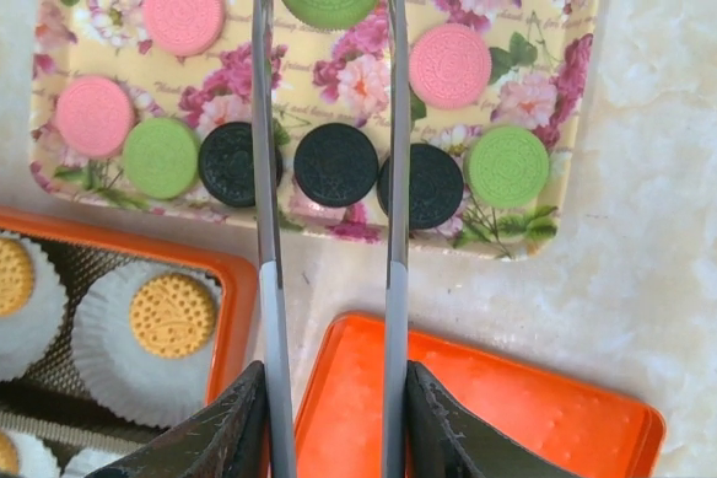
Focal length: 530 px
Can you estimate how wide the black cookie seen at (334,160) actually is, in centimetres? It's about 4.5 centimetres across.
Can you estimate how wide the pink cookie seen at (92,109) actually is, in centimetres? It's about 4.4 centimetres across.
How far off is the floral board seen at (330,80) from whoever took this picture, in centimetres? I'd estimate 29.4 centimetres.
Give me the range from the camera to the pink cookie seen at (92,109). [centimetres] Somewhere near 29.6 centimetres.
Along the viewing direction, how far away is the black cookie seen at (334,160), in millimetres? Its depth is about 288 millimetres.
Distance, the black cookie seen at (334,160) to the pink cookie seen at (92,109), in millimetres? approx 140 millimetres
